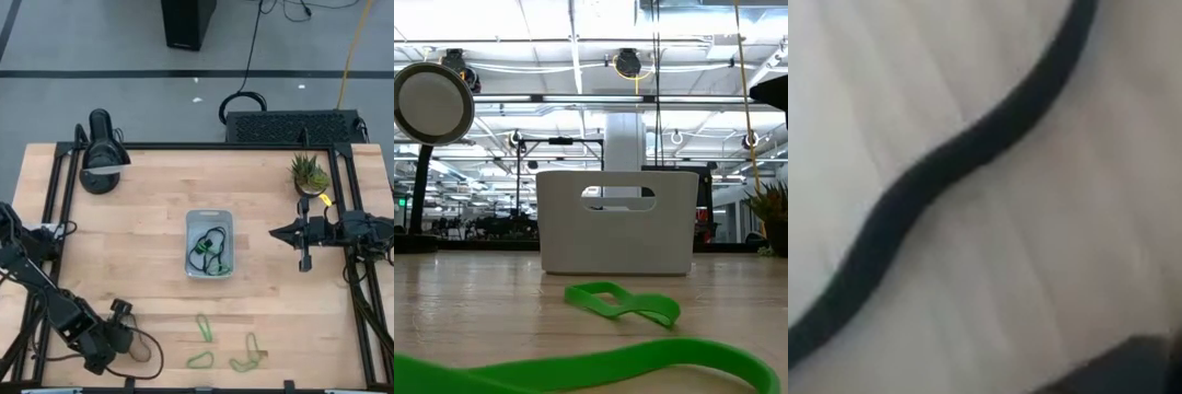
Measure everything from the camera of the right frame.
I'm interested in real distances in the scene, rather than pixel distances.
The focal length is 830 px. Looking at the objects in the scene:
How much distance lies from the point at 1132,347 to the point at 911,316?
0.091 ft

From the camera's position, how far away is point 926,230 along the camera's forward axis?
3.92 inches

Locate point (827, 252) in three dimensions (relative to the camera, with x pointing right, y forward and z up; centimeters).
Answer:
(-1.8, 10.2, -0.7)

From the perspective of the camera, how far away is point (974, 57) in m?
0.10

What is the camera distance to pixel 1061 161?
0.10 metres

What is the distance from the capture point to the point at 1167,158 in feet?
0.31

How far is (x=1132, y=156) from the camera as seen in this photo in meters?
0.10

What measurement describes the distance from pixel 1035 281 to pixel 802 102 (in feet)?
0.12

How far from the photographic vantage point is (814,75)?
10.4 cm

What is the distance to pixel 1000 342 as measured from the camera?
97 millimetres

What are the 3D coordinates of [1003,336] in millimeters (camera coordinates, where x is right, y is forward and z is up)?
(2, 97, -17)

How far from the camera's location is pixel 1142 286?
95 millimetres

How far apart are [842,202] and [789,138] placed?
0.01m

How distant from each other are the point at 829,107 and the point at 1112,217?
0.04 metres

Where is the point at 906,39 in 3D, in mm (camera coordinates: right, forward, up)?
(-9, 102, 19)

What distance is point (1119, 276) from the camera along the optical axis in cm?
9.5

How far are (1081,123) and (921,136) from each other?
19 millimetres

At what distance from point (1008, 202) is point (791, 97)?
29mm
